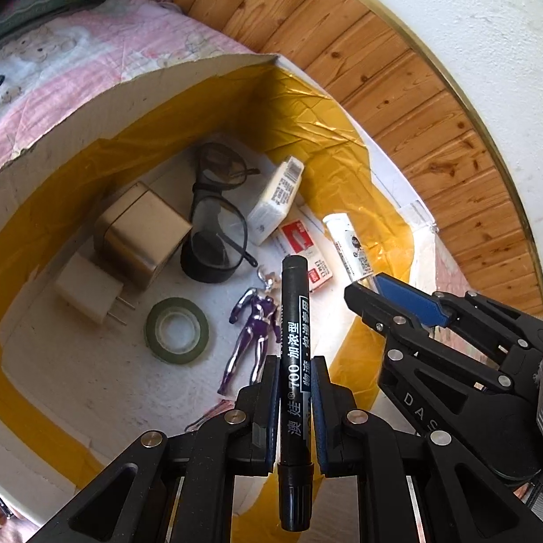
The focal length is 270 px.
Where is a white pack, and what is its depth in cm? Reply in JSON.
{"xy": [276, 199], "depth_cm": 21.0}
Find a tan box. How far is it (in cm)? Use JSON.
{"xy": [141, 234], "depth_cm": 14.4}
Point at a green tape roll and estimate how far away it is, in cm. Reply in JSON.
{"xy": [177, 329], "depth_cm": 18.4}
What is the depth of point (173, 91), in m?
0.121
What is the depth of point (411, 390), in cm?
9.3
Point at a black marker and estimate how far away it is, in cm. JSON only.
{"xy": [294, 336], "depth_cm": 12.2}
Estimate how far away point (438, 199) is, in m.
0.506
